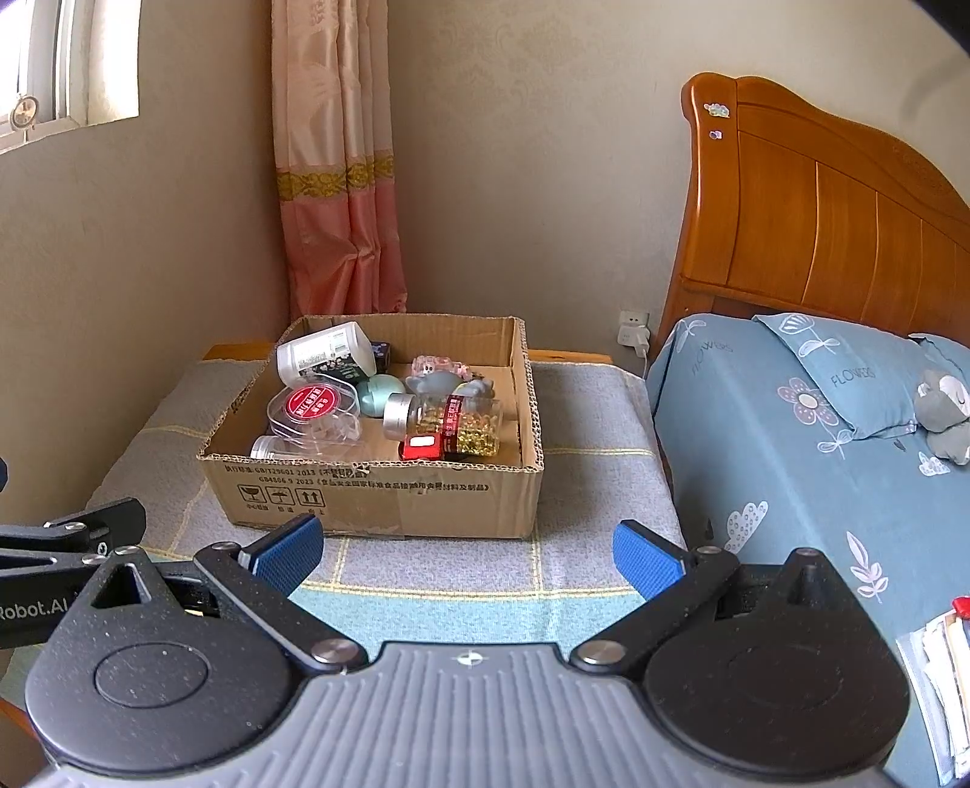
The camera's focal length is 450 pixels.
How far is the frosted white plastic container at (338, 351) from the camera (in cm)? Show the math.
Real size ≈ 9.3 cm
Edge pixels: (279, 376), (372, 346)
Size in pixels = √((372 − 279)² + (376 − 346)²) = 98 px
Depth = focal length × real size / size in pixels = 450 × 9.3 / 98 = 42.7 cm
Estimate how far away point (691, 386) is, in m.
0.890
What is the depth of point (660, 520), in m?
0.356
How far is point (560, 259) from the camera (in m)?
1.124
